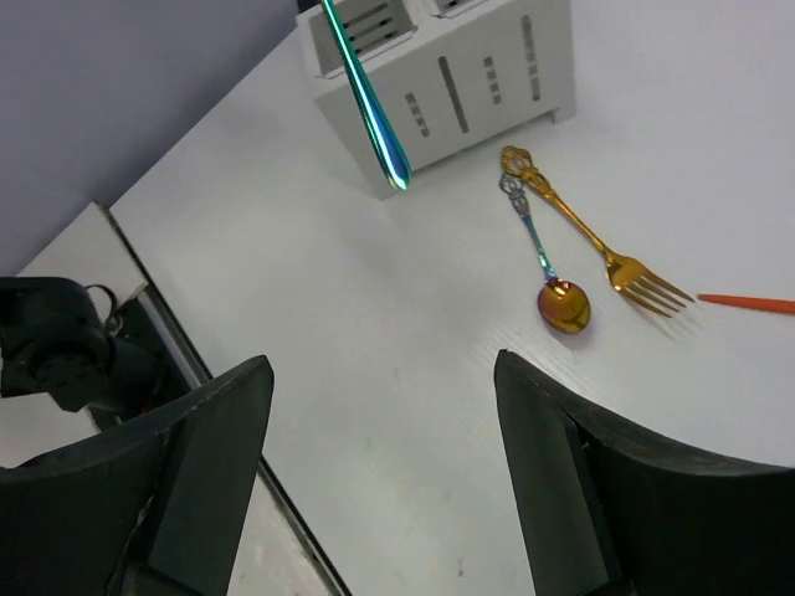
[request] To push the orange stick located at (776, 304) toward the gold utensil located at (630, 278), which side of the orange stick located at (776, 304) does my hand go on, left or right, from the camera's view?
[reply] right
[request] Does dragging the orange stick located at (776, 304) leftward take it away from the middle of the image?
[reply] no
